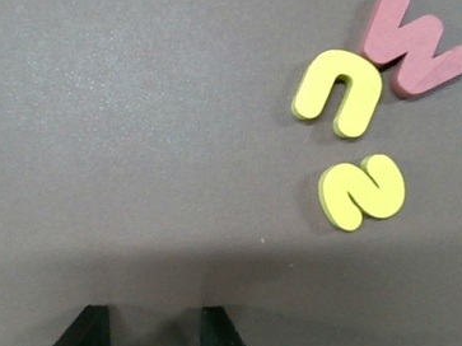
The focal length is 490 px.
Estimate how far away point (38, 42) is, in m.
0.161
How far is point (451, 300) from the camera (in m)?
0.154
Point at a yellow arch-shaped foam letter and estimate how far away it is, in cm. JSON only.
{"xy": [343, 65], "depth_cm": 15.2}
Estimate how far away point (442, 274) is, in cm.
15.4
